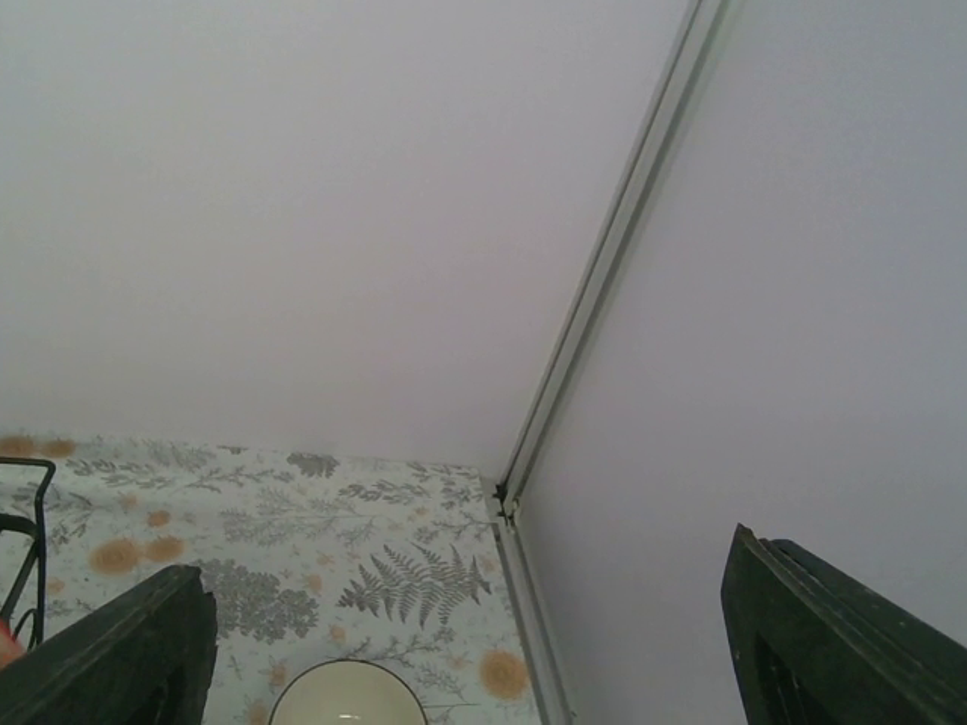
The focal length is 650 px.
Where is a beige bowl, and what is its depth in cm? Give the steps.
Pixel: (345, 694)
Endpoints: (284, 692), (411, 692)
Size in pixels = 411 - 284 = 127 px
Physical size ≈ 9.2 cm
Depth = focal length × physical size / size in pixels = 650 × 9.2 / 127 = 47.1 cm
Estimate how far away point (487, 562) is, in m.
0.684
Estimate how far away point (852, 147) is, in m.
0.390
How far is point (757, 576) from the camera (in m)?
0.087
